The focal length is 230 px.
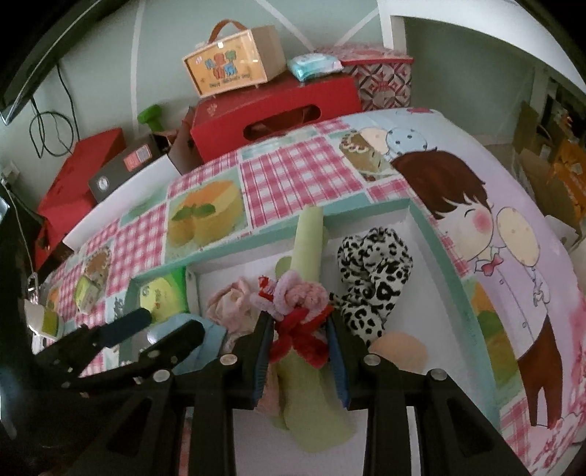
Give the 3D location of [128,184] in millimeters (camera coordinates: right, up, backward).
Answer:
(-315, 138, -317)

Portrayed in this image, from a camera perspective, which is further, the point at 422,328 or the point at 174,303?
the point at 174,303

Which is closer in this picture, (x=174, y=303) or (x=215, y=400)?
(x=215, y=400)

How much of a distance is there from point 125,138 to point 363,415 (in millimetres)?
811

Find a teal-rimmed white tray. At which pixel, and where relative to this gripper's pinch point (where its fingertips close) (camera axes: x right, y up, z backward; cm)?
[428,229], offset (9.9, 5.9, -2.0)

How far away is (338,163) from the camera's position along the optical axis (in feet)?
0.79

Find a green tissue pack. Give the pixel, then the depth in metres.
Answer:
[160, 298], 0.173 metres

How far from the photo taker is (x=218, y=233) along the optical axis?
0.23 meters

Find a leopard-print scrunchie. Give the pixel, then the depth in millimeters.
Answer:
(373, 278), 125 millimeters

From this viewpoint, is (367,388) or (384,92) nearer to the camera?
(367,388)

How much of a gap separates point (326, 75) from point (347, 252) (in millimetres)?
407

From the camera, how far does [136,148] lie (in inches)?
11.55

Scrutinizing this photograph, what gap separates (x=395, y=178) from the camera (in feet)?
0.70

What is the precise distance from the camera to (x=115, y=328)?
13.0cm

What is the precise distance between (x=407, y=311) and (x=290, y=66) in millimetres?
493

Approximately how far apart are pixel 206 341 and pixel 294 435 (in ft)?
0.29

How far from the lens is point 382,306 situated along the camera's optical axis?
0.11 m

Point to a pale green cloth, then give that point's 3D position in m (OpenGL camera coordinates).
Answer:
[310, 234], at (0.009, 0.017, -0.157)

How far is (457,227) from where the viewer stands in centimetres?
16.6

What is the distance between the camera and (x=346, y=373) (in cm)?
7.0

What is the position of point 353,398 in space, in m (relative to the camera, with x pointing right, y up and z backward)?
(0.019, -0.046, -0.062)
